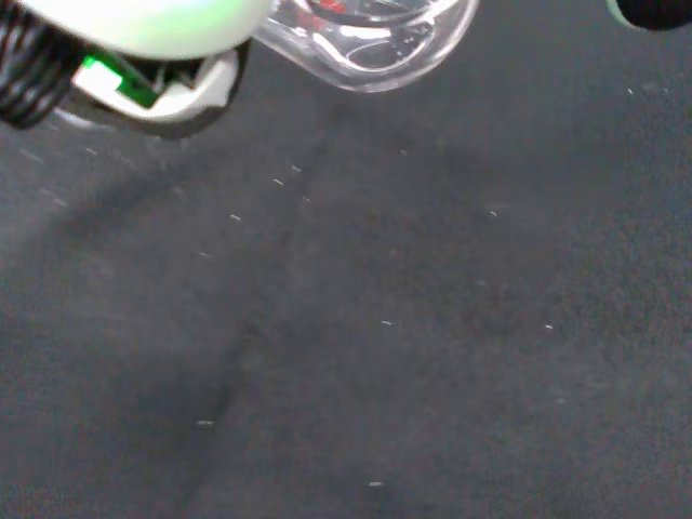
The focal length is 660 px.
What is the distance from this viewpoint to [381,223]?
24.7 cm

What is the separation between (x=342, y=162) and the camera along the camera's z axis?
0.273 m

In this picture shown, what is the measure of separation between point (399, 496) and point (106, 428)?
0.272 ft

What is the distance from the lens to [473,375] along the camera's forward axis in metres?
0.202

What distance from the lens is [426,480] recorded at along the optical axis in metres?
0.177

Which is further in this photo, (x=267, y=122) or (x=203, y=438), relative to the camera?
(x=267, y=122)

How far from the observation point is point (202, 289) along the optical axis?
0.730ft

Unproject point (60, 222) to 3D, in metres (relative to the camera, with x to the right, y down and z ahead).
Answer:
(-0.104, -0.014, 0.241)

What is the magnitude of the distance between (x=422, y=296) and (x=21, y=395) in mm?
126

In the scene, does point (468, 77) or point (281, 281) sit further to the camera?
point (468, 77)

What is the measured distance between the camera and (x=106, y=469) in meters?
0.177

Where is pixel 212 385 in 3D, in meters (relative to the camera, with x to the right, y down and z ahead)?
(-0.041, 0.037, 0.197)

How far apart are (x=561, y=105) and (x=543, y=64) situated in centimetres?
3.6

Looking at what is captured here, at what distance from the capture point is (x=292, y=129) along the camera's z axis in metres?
0.287

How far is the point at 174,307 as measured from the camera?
21.7 cm

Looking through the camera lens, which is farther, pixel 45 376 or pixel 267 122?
pixel 267 122

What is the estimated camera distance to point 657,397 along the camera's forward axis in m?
0.201

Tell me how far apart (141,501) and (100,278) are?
8.3cm

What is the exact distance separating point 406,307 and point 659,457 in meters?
0.085

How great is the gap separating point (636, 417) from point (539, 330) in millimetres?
38

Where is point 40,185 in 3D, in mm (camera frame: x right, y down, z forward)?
(-117, -29, 254)
